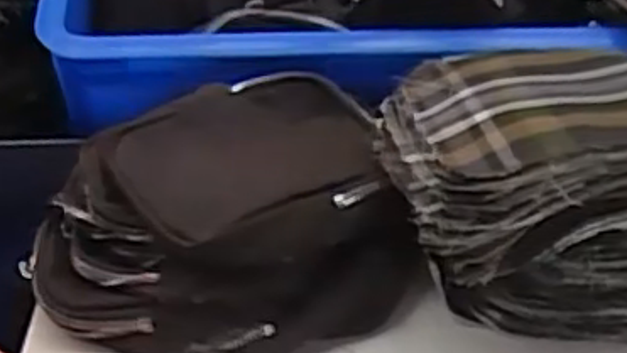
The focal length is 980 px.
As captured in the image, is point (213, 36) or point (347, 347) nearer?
point (347, 347)

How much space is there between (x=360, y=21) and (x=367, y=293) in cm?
21.5

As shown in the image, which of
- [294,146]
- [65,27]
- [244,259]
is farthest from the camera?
[65,27]

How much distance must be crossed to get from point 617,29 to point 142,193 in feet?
1.003

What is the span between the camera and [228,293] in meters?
0.458

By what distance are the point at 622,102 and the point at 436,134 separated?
86 millimetres

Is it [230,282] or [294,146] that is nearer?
[230,282]

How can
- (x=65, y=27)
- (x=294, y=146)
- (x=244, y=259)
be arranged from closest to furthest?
(x=244, y=259)
(x=294, y=146)
(x=65, y=27)

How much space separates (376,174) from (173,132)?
11.9 cm

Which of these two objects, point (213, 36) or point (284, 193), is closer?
point (284, 193)

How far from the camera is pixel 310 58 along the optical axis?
59.8cm

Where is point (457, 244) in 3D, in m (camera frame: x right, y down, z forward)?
(0.061, 0.028, 0.429)

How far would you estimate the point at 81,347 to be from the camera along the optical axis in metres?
0.465

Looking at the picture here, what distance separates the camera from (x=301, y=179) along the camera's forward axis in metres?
0.483

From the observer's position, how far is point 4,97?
64.9 cm

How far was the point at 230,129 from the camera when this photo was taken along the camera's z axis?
0.541 m

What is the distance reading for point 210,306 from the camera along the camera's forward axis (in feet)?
1.505

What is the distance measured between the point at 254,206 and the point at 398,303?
85 mm

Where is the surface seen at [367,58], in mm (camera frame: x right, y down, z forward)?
(33, -74, 611)

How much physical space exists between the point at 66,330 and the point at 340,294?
0.428 feet

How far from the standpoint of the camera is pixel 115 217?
0.488 m

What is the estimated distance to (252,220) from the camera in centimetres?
45.8

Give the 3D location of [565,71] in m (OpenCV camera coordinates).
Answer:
(0.125, -0.053, 0.499)
